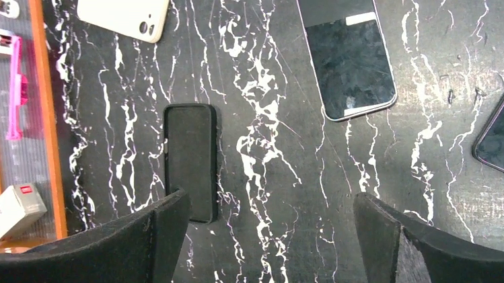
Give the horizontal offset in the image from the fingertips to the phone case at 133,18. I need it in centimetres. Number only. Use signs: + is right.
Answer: -19.0
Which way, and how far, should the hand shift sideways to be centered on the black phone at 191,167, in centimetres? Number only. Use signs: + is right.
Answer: -11.2
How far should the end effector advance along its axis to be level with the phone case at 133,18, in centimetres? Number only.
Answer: 31.5
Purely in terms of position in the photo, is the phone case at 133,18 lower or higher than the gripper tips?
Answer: higher
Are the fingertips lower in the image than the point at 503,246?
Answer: no
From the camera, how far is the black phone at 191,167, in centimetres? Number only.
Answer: 37.7
